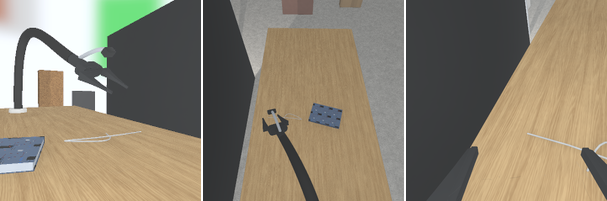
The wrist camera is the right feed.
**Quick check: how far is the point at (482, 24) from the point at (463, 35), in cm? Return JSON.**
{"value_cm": 14.5}

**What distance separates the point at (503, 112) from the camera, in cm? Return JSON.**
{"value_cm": 29.2}

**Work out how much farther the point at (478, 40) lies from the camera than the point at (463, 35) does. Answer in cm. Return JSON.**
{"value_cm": 8.3}

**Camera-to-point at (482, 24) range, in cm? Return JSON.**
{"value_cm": 62.9}

